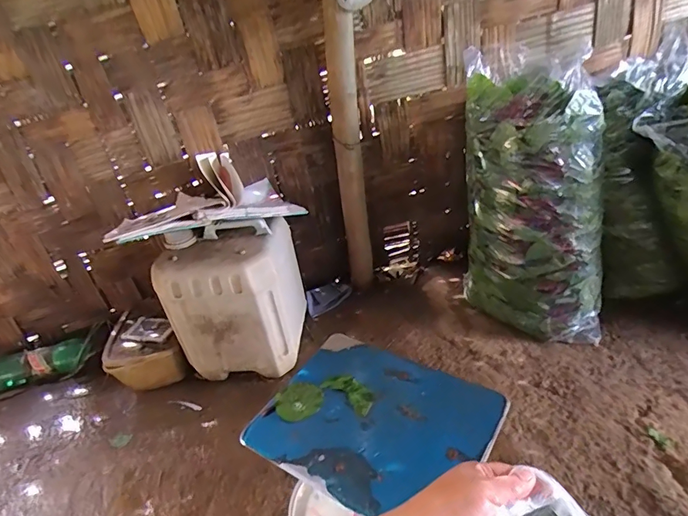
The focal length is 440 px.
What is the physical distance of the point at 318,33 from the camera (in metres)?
0.965

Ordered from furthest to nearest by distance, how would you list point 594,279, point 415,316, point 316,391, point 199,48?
point 415,316 > point 594,279 > point 199,48 > point 316,391

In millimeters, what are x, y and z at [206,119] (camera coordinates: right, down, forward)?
(-309, -311, 997)

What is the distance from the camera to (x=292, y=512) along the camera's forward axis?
66.2 cm

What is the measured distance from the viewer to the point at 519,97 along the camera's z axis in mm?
882

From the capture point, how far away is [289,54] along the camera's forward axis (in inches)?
38.65

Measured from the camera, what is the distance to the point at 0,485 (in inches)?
36.37

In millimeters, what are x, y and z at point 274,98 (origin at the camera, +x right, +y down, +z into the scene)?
(-164, -377, 1048)

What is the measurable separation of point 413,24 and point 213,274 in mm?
698

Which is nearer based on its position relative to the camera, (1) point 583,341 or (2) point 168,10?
(2) point 168,10

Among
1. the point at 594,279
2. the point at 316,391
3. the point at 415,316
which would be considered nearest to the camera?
the point at 316,391

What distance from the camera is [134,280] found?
4.032 feet

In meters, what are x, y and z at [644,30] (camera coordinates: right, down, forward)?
(0.740, -0.561, 1.093)

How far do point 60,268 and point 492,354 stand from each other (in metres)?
1.093

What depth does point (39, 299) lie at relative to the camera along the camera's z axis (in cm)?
116.2

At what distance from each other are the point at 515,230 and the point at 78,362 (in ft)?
3.739

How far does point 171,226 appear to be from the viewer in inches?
35.05

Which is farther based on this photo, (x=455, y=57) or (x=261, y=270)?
(x=455, y=57)

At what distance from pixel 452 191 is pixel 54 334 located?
1.176 metres

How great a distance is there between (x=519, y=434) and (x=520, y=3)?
930mm

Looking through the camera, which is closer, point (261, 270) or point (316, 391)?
point (316, 391)

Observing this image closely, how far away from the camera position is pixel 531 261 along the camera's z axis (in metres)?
1.001

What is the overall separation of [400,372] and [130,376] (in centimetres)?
68.4
